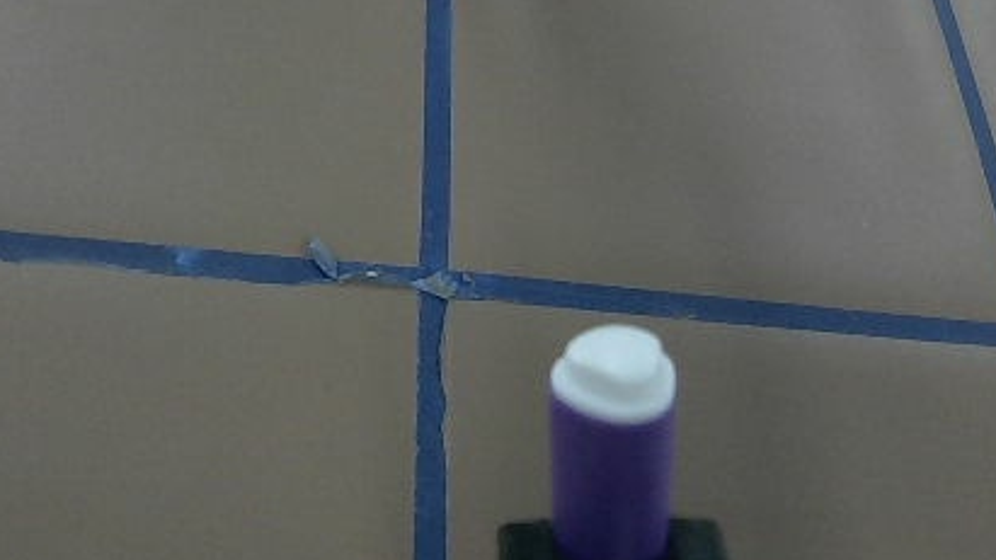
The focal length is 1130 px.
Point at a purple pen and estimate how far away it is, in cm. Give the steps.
Position in the image: (607, 524)
Edge pixels: (558, 545), (665, 545)
Apparent size = 665 - 558 = 107 px
Actual size ~ 1.4 cm
Depth = focal length * actual size / apparent size = 1130 * 1.4 / 107 = 14.8 cm
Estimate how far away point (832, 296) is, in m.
0.41
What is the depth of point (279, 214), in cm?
35.4
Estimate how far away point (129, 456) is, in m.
0.31
